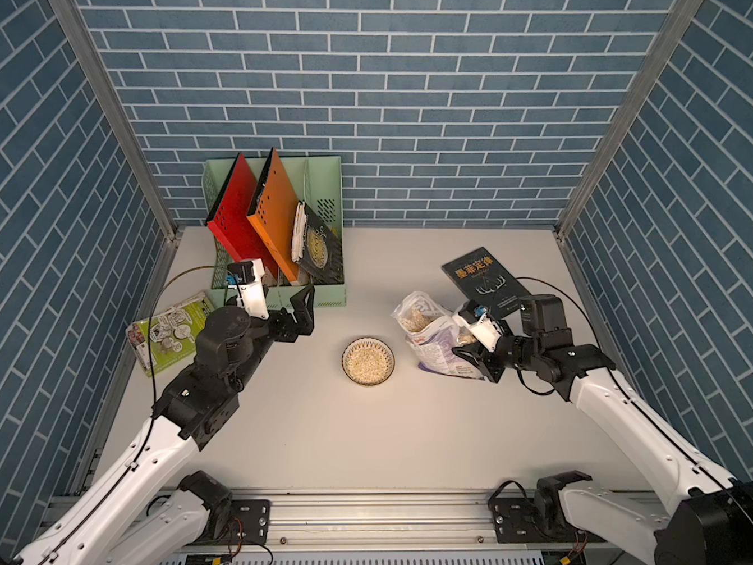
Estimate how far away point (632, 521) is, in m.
0.52
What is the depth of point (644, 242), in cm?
93.6
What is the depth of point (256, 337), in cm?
60.4
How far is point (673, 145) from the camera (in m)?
0.86
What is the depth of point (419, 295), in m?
0.79
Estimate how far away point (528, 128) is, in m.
1.02
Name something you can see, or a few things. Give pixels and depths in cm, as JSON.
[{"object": "orange perforated divider", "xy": [275, 196], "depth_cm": 90.2}, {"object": "black Sixpence book", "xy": [322, 260], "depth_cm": 101.3}]
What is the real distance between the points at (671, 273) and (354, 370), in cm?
69.8
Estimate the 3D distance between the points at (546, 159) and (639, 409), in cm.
75.4
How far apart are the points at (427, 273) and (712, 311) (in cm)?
59.7
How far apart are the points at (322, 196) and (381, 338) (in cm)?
40.9
